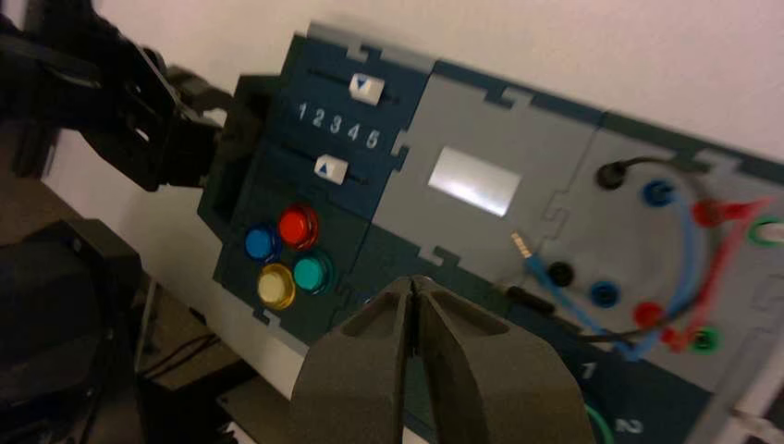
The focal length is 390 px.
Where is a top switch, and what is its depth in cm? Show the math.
Position in the image: (366, 87)
Edge pixels: (349, 83), (381, 93)
Apparent span = sqrt((381 - 349)**2 + (93 - 83)**2) = 34 px
Real span ~ 2.1 cm
Depth = focal length * real span / apparent span = 390 * 2.1 / 34 = 24.1 cm
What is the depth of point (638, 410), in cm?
19.8
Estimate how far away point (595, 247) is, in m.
0.207
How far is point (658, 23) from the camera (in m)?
0.238
